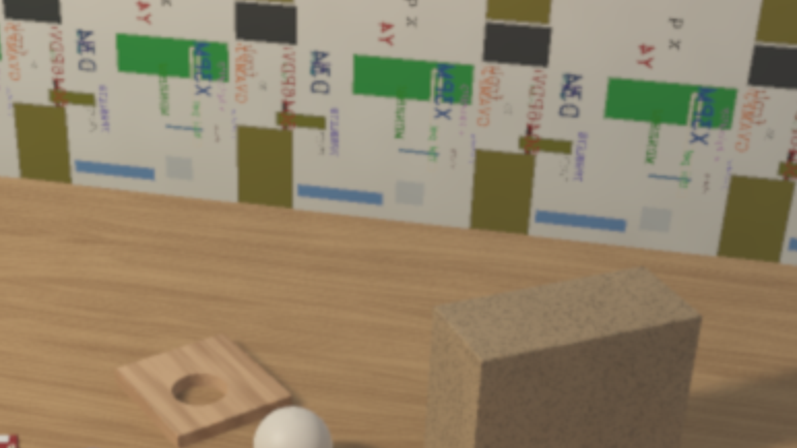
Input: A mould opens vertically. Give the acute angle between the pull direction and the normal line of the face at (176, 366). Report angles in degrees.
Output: 1
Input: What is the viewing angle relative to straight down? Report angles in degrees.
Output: 62
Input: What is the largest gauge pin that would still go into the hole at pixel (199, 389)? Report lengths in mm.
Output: 33
